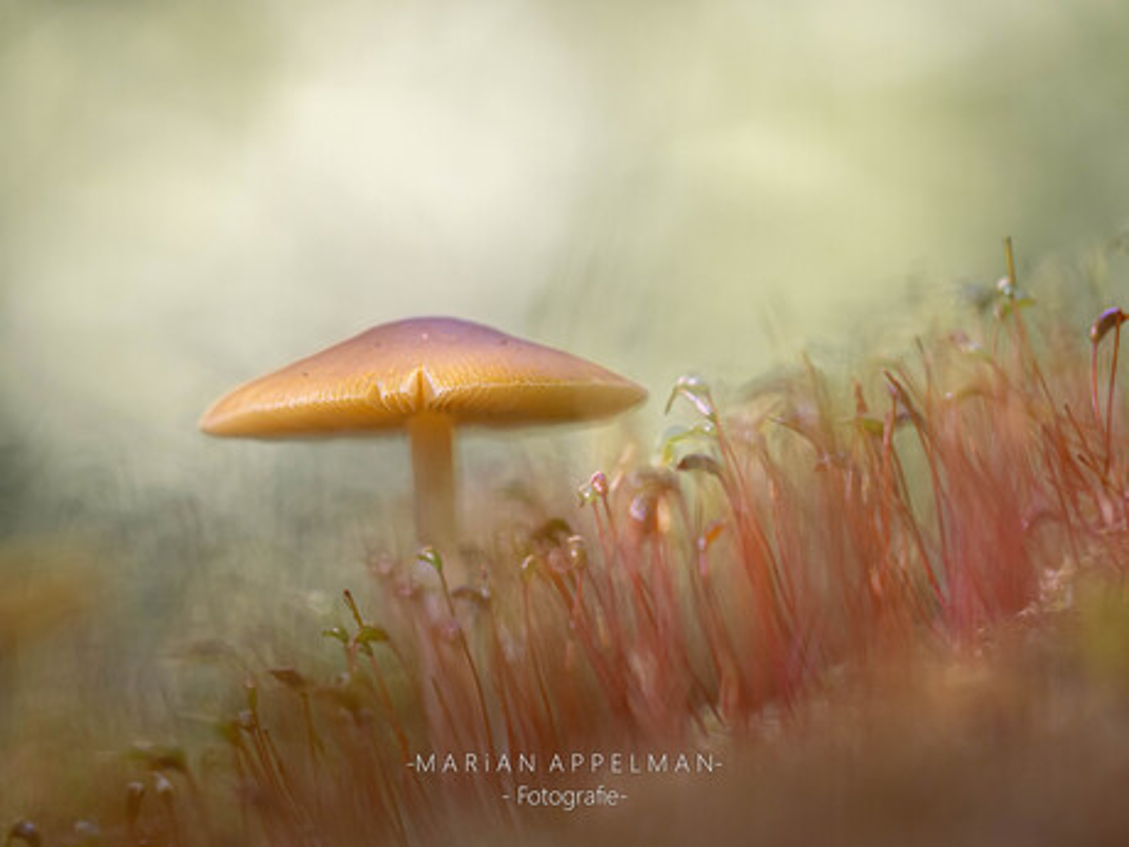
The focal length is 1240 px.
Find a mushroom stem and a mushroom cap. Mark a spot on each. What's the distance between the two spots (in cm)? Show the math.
Mushroom stem: pixel (433, 479), depth ≈ 7.7 cm
Mushroom cap: pixel (420, 386), depth ≈ 6.9 cm
Difference across the image ≈ 0.6 cm
Depth difference = 7.7 - 6.9 = 0.8 cm
Total distance = sqrt(difference across the image^2 + depth difference^2) = sqrt(0.6^2 + 0.8^2) = 1.0 cm
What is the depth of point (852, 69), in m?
0.074
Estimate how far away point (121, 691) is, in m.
0.066
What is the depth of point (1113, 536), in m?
0.053
